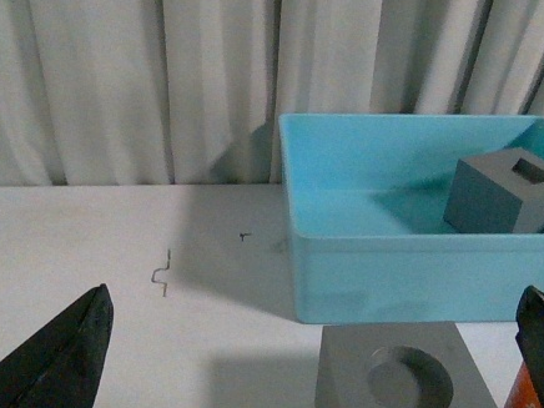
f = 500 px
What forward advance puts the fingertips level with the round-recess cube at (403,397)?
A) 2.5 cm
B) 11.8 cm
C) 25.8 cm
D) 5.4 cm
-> B)
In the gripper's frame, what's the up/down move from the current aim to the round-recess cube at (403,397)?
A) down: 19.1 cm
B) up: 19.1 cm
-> A)
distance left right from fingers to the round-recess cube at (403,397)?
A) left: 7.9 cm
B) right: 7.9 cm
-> B)
